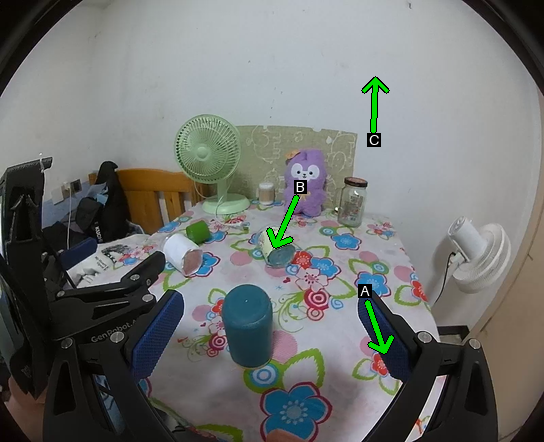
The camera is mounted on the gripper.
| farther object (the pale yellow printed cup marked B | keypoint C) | keypoint C |
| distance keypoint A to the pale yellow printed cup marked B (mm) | 338 |
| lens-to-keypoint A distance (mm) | 74 |
